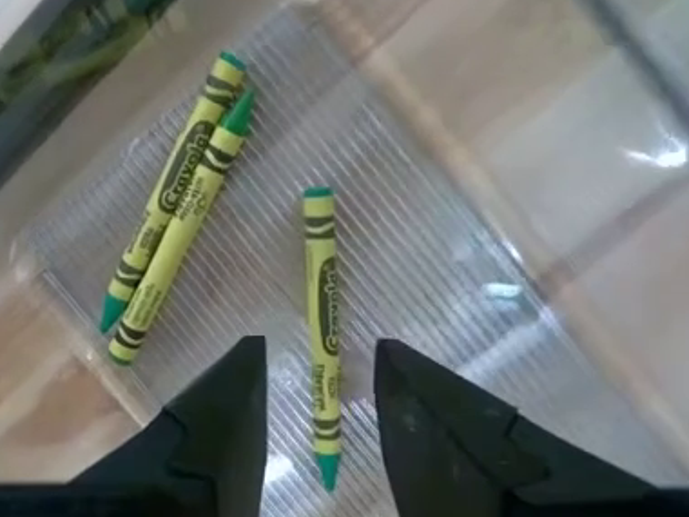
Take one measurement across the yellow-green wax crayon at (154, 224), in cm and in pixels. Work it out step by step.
Physical size: about 9.4 cm
Edges: (102, 331), (235, 58)
Size in pixels = sqrt((235 - 102)^2 + (331 - 58)^2) = 304 px
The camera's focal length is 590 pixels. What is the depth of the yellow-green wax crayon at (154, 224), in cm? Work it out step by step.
Depth = focal length * physical size / size in pixels = 590 * 9.4 / 304 = 18.2 cm
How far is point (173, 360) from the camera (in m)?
0.19
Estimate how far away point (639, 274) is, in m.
0.17
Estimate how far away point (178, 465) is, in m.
0.06
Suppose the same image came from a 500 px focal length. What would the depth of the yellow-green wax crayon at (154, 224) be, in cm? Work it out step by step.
Depth = focal length * physical size / size in pixels = 500 * 9.4 / 304 = 15.5 cm
